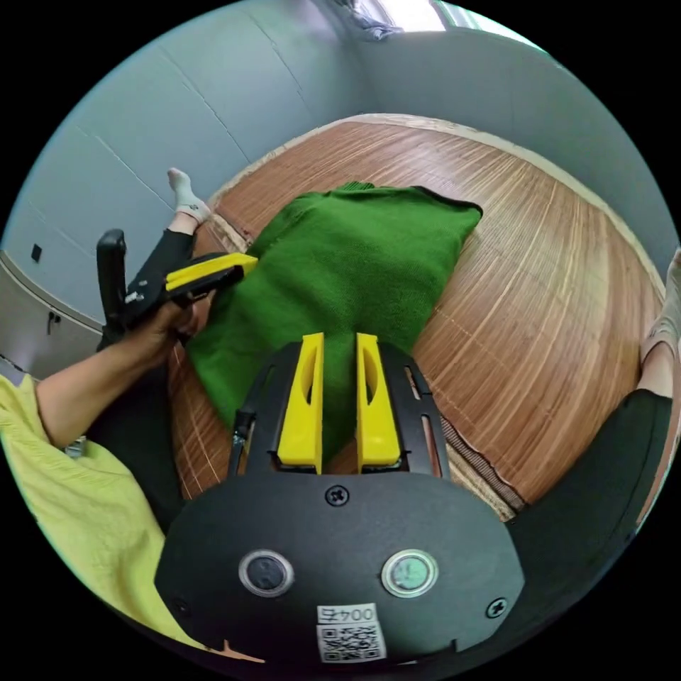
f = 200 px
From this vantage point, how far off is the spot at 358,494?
44 millimetres
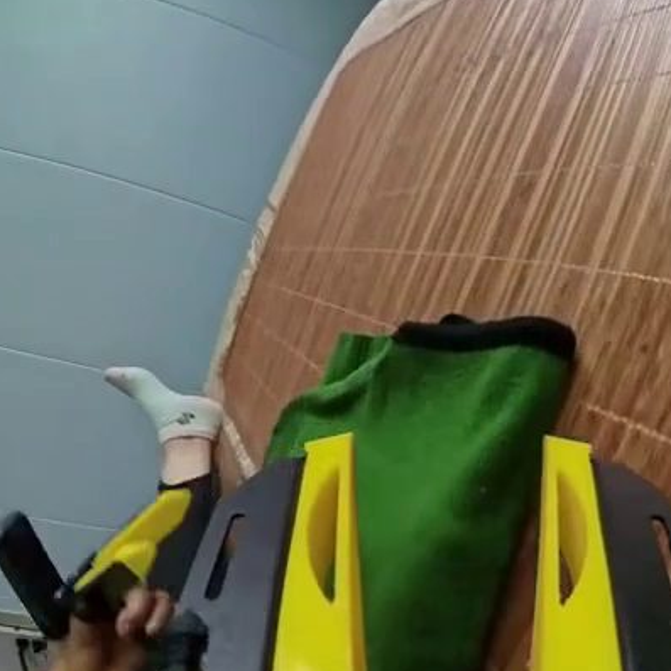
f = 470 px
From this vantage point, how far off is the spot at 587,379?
172 millimetres
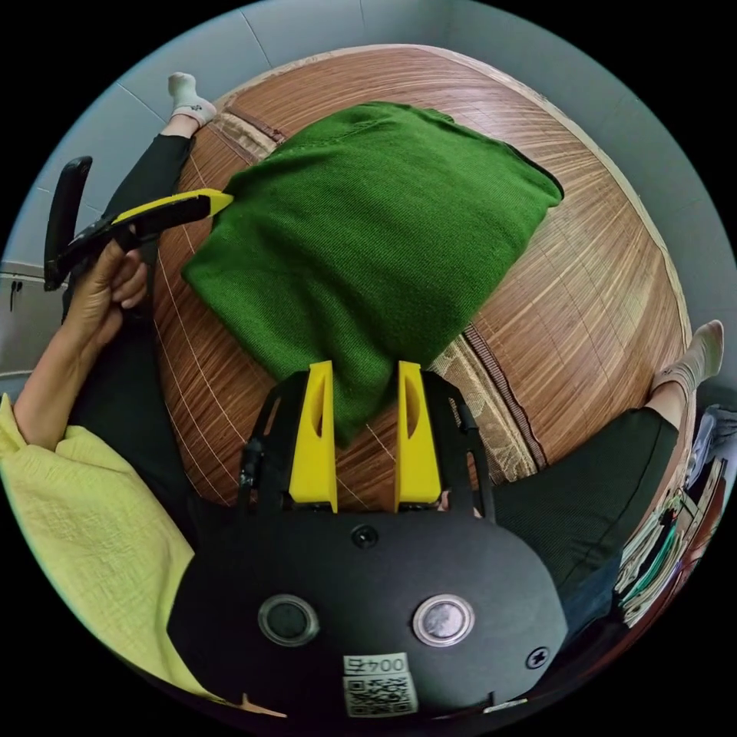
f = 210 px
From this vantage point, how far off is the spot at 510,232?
126 millimetres
